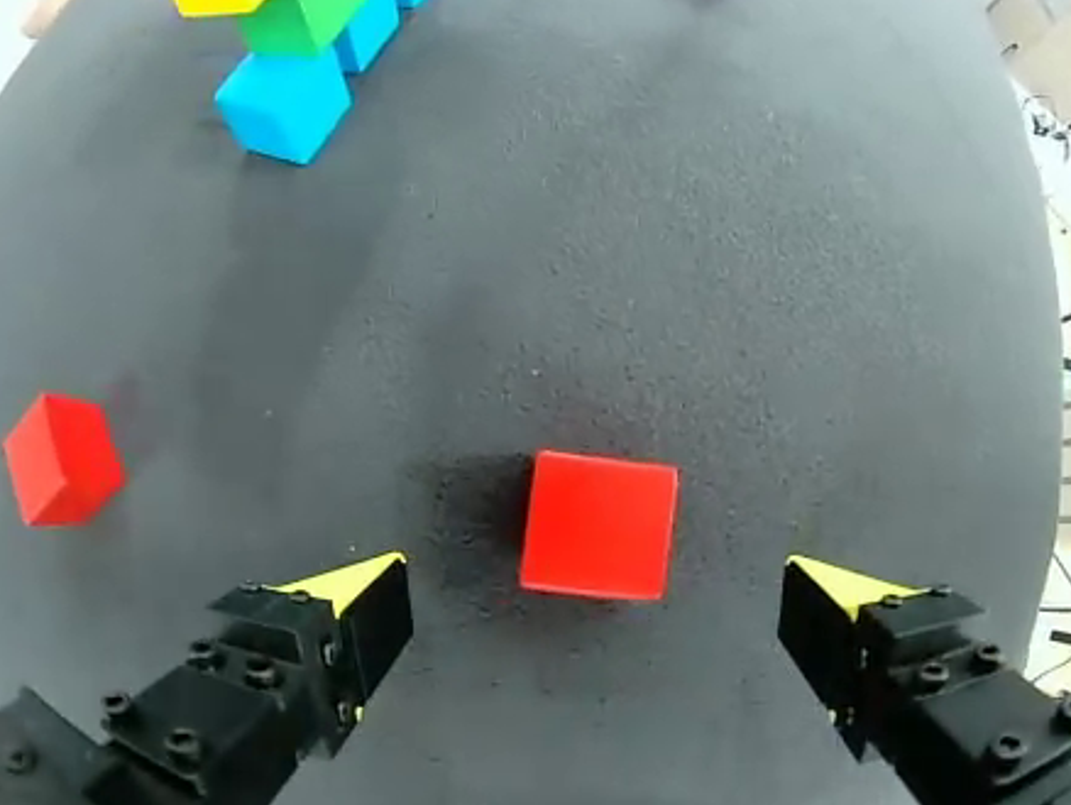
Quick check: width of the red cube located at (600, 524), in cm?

Best guess: 3.1 cm.

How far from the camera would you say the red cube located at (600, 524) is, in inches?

About 4.0 in from the camera.

